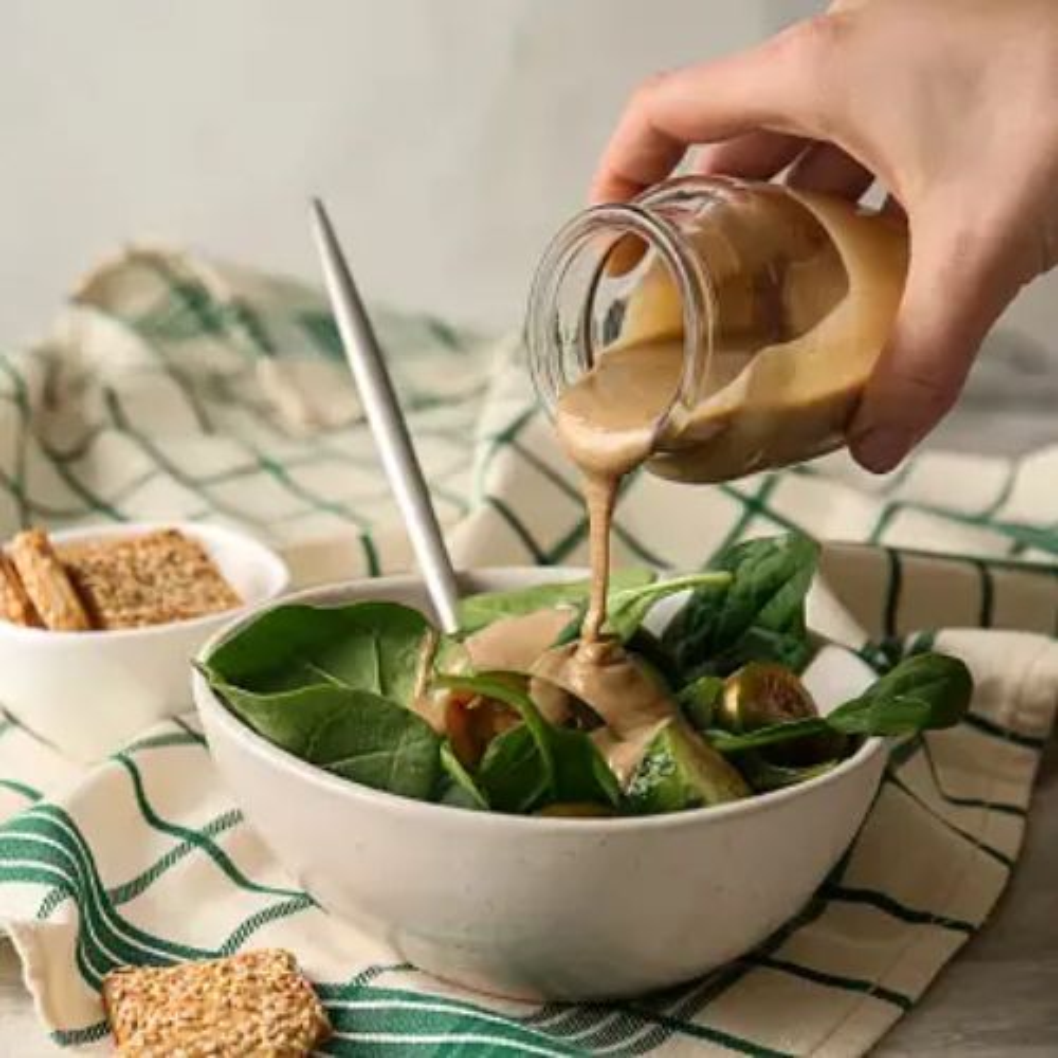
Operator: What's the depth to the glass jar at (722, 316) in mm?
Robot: 846mm
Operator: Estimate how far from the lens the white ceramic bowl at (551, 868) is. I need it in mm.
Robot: 789mm
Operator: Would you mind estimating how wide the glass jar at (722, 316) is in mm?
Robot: 72mm
